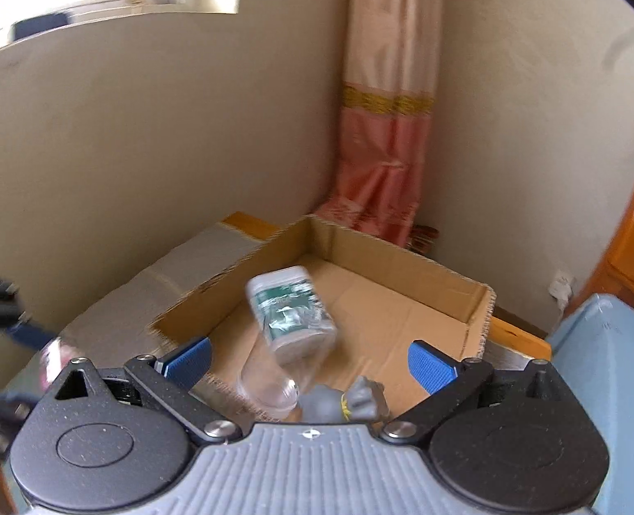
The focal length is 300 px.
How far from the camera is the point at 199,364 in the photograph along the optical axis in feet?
0.365

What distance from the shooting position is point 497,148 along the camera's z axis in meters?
0.819

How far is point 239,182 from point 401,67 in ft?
1.477

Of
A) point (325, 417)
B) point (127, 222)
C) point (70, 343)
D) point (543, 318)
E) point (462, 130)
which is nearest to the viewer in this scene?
point (325, 417)

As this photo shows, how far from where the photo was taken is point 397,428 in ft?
0.182

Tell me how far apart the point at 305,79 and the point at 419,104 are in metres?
0.289

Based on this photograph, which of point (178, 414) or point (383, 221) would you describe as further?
point (383, 221)

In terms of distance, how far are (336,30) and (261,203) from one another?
487 millimetres

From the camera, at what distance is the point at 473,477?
1.46 inches

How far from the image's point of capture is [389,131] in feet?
2.270

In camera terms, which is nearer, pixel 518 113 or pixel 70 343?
pixel 70 343

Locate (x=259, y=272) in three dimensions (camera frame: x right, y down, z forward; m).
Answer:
(-0.065, 0.017, 0.343)

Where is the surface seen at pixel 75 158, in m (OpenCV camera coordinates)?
(-0.313, -0.134, 0.291)

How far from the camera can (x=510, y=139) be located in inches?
30.67

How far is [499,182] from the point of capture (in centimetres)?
86.8

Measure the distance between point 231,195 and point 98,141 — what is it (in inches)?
12.08

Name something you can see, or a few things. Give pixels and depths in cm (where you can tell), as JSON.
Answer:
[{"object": "white medical bottle", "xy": [290, 311], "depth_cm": 27.5}, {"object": "clear cup", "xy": [268, 388]}]

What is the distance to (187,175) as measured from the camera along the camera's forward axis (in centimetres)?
47.4
